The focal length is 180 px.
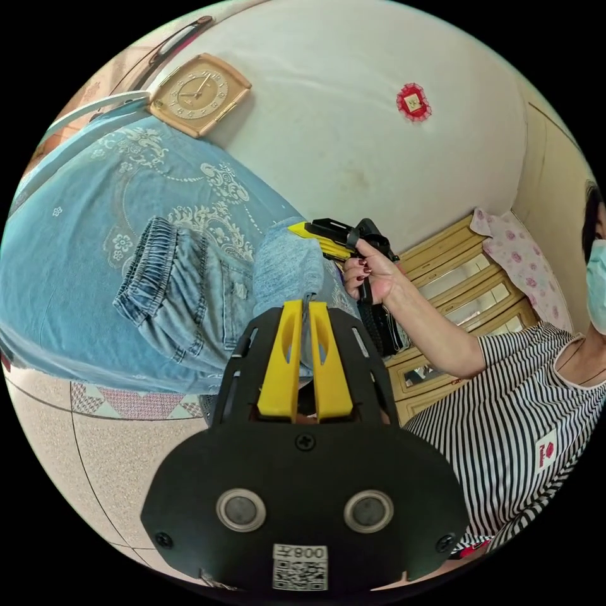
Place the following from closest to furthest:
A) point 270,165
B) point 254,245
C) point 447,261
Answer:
point 254,245 → point 270,165 → point 447,261

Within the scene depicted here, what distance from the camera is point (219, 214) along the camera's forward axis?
2.015ft

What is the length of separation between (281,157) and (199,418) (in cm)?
191.1

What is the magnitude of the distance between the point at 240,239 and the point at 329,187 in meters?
1.177

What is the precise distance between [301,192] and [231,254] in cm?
115.9

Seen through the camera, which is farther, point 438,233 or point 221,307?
point 438,233

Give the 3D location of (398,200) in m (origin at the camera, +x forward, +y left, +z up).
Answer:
(1.595, -1.009, 1.205)

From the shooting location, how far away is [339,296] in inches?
53.46

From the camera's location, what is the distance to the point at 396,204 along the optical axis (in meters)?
1.646

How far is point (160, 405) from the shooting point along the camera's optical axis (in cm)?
69.9

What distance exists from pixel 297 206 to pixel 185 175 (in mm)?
1135

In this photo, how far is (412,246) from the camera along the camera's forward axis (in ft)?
7.937

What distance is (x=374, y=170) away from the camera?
1251mm

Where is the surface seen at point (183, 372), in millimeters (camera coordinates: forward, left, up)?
(335, 287, -147)

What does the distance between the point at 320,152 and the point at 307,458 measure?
1.627m

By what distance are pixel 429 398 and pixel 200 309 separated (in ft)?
9.027

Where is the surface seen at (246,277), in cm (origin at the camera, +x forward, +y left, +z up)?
(52.8, 18.9, 9.9)

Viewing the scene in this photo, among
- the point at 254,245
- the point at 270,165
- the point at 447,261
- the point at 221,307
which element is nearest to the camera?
the point at 221,307

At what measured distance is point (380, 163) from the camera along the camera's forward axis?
119.0 centimetres

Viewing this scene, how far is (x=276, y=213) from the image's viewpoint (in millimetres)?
1081

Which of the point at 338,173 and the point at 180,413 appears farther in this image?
the point at 338,173

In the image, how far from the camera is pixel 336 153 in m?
1.079

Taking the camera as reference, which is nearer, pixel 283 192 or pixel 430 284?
pixel 283 192
